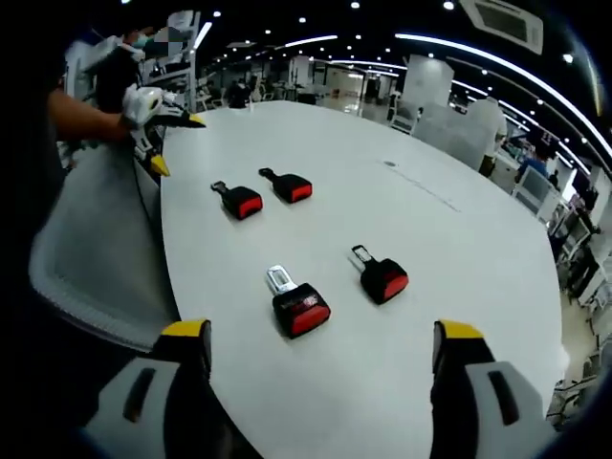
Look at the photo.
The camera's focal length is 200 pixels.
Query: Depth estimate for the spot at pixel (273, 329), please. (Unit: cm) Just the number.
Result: 19.5
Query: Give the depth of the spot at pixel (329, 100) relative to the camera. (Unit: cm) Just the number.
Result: 447.4
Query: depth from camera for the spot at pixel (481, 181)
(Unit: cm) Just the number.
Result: 63.7
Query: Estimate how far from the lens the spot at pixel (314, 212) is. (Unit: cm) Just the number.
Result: 34.4
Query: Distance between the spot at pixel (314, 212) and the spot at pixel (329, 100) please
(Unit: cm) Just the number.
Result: 540.8
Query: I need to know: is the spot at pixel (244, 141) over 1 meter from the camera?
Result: No.
